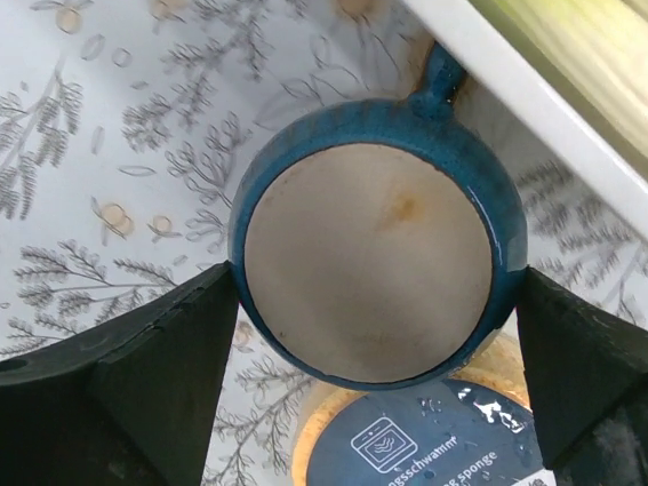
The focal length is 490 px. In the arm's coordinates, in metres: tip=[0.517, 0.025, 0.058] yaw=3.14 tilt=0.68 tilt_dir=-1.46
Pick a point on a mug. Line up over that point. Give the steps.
Mug: at (370, 263)
Spot straight below the gripper: (374, 278)
Offset right in the image ≈ 0.002 m
Offset up in the image ≈ 0.014 m
Image right, in the arm's axes = (cos(yaw), sin(yaw)) = (cos(3.14), sin(3.14)) = (-1.000, 0.002)
Image up, in the arm's axes = (-sin(yaw), cos(yaw)) = (-0.002, -1.000)
Move = offset right × image right + offset up × image up = 0.002 × (-1.000, 0.002) + 0.014 × (-0.002, -1.000) = (-0.002, -0.014) m
Goal = tip + move = (0.517, 0.025) + (-0.002, -0.014) = (0.515, 0.011) m
Distance to move = √((-0.002)² + (-0.014)²) = 0.014 m
Lined up to begin with (within 0.02 m)? 0.014 < 0.02, so yes
